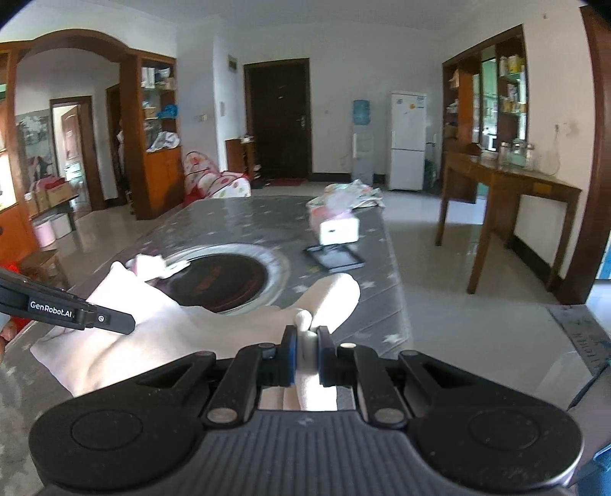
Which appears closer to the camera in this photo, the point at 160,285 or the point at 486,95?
the point at 160,285

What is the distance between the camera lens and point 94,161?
11.860 ft

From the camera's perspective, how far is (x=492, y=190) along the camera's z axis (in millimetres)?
1268

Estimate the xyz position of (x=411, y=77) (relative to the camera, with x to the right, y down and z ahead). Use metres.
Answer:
(1.598, -2.822, 3.393)

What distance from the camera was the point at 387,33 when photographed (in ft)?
10.238

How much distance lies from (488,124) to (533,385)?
11.665ft

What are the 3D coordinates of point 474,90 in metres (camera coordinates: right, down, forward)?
(2.314, -2.371, 2.814)

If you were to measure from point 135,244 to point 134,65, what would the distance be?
10.259 ft

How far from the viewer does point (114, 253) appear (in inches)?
91.68

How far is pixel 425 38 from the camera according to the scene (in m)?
3.025

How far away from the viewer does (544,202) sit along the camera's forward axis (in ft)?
5.089

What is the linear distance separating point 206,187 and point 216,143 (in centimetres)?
75.9

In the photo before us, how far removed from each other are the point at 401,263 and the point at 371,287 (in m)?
1.621

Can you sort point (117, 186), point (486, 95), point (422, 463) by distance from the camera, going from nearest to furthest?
1. point (422, 463)
2. point (486, 95)
3. point (117, 186)

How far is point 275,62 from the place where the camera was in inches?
142.47

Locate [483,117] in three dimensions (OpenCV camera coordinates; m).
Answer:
(2.410, -1.979, 2.906)

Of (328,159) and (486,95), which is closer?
(486,95)

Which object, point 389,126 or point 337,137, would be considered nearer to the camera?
point 389,126

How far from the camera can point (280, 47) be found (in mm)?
3471

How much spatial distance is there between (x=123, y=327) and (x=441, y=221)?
7.708 feet

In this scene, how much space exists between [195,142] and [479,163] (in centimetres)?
347.2

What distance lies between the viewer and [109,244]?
8.327ft

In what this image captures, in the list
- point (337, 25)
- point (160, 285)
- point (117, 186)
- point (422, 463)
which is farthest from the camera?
point (117, 186)
